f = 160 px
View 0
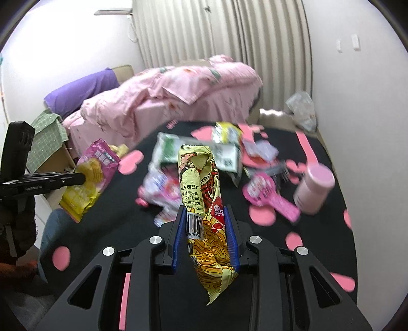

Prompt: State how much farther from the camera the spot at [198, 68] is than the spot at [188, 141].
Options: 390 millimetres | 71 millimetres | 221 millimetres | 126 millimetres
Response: 221 millimetres

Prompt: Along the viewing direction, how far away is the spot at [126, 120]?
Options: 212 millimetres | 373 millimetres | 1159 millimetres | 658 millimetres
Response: 658 millimetres

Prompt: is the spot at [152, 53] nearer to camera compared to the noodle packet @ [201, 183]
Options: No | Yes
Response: No

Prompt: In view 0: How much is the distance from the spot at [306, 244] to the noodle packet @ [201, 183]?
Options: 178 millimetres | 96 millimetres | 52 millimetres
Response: 178 millimetres

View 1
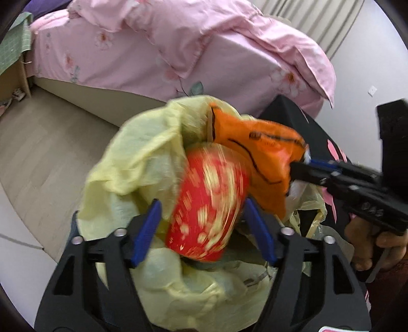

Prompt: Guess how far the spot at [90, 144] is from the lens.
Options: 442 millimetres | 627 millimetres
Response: 627 millimetres

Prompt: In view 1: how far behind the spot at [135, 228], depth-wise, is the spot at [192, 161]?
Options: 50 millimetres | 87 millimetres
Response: 50 millimetres

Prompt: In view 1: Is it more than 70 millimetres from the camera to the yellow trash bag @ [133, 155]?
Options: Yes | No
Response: Yes

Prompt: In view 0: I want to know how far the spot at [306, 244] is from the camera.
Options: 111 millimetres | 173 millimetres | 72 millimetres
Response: 173 millimetres

